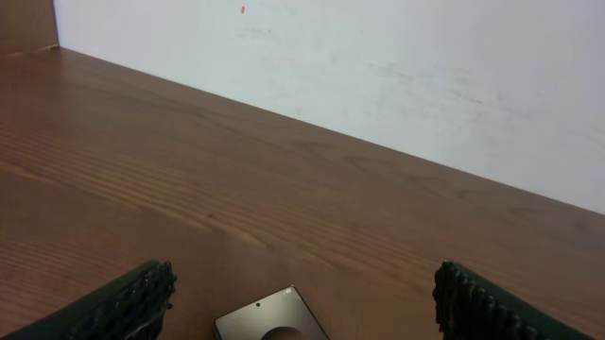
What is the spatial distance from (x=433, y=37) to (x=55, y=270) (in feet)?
1.924

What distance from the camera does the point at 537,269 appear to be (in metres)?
0.414

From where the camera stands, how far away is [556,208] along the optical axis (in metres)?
0.600

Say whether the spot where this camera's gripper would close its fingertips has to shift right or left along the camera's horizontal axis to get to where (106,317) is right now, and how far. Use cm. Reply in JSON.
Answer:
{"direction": "left", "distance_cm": 4.3}

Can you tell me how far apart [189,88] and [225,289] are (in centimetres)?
45.7

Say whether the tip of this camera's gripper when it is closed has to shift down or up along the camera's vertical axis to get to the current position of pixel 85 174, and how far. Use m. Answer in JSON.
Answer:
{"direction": "up", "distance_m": 0.030}

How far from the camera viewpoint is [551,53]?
0.511 m

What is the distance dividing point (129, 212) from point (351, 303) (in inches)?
9.29

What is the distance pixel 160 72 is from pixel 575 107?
0.782 metres

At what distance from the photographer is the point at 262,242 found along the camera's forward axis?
0.324 meters

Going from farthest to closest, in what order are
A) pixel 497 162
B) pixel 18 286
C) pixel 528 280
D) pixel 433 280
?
pixel 497 162 → pixel 528 280 → pixel 433 280 → pixel 18 286

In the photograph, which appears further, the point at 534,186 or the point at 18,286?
the point at 534,186

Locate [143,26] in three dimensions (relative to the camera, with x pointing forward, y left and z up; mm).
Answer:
(565, 301, 267)

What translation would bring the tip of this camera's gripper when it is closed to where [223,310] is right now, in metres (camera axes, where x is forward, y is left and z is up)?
(0.156, 0.066, -0.081)

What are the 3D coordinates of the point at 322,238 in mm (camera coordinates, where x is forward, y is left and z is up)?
(354, -20, -78)

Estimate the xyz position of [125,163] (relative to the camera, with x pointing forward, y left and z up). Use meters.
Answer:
(0.368, 0.217, 0.008)

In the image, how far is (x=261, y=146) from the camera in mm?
488

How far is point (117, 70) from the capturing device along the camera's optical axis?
0.583m

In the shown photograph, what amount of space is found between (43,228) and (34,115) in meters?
0.217

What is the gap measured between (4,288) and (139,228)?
0.099 meters

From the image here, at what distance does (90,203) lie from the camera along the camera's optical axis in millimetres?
304

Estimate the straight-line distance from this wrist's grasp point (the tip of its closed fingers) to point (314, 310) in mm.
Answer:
201

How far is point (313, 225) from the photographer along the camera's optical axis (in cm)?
36.8

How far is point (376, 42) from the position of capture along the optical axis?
0.533m

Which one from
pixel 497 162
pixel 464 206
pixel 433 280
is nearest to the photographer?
pixel 433 280

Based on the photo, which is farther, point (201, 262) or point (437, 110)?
point (437, 110)

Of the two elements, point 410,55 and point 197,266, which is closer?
point 197,266
